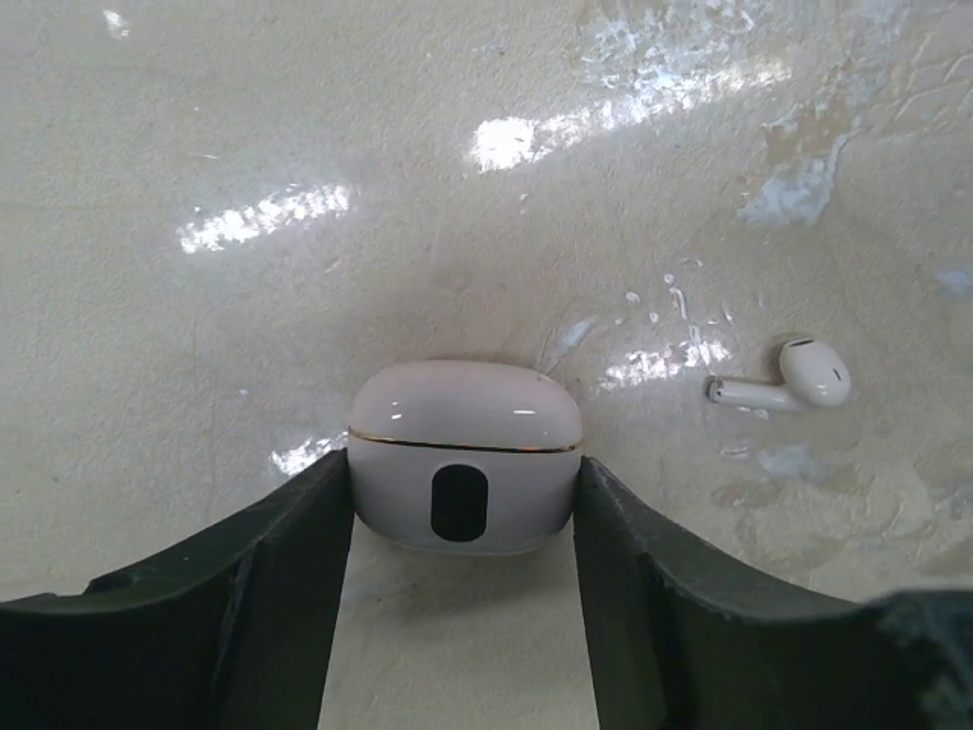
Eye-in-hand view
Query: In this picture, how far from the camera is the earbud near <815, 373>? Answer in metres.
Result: 0.140 m.
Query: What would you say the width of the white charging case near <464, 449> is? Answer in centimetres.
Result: 5.1 cm.
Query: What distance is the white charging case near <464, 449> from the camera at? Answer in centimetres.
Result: 12.7 cm.
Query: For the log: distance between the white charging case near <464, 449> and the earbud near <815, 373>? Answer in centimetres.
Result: 8.6 cm.
